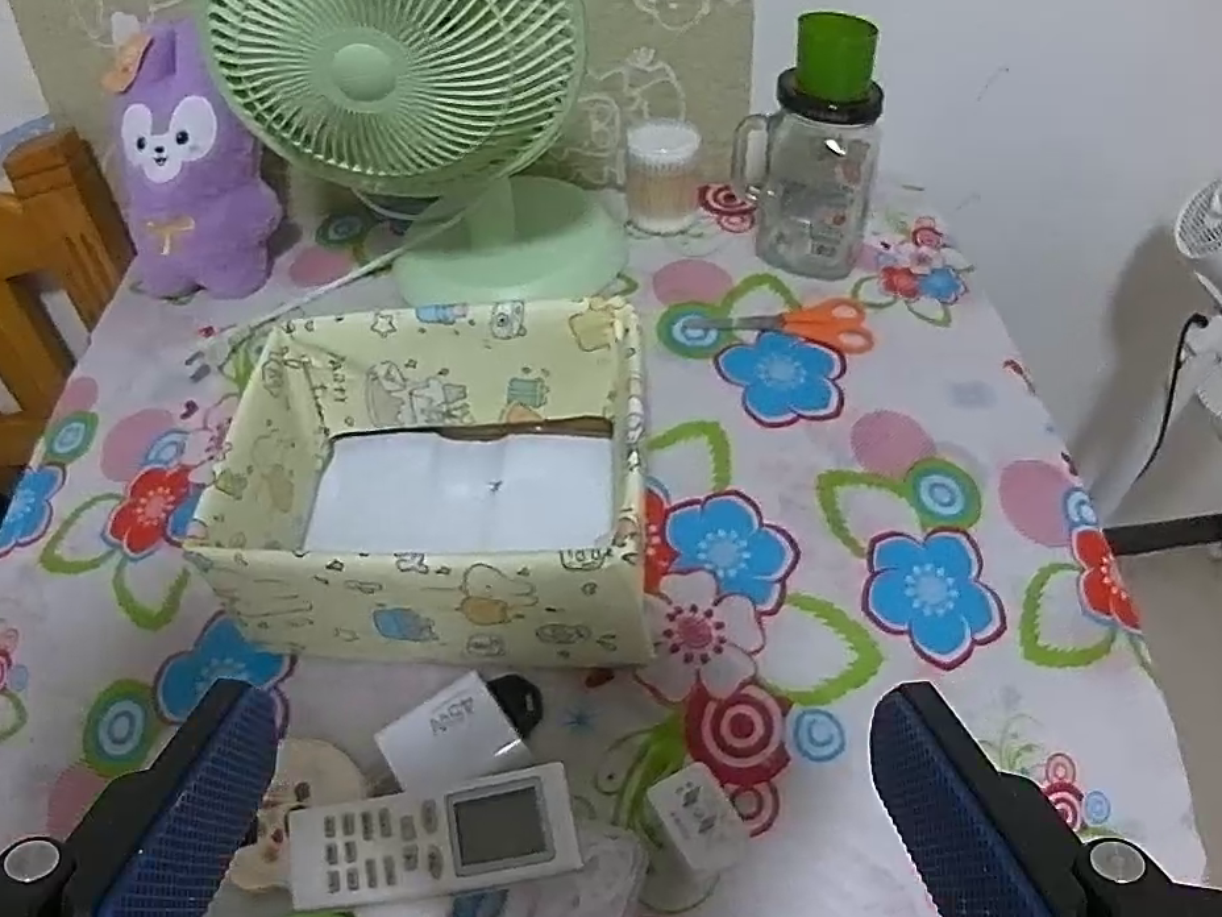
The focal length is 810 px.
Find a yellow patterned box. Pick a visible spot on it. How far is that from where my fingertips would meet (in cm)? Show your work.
Where the fingertips would meet: at (577, 693), depth ~ 12.9 cm
Yellow patterned box: at (444, 604), depth ~ 33.2 cm
Forward = object depth - fingertip depth = 33.2 - 12.9 = 20.3 cm
Right of the fingertips ~ -5.4 cm
Down from the fingertips ~ 1.9 cm
Straight-line distance = sqrt(forward**2 + right**2 + down**2) = sqrt(20.3**2 + (-5.4)**2 + 1.9**2) = 21.1 cm
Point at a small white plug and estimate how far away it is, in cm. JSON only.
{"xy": [694, 814], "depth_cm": 31.2}
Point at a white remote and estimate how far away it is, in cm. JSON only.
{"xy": [433, 833], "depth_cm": 29.4}
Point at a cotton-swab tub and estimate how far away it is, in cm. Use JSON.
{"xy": [661, 175], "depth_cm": 56.7}
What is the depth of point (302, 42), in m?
0.35
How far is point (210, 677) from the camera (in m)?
0.39
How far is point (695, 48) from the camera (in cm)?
56.6
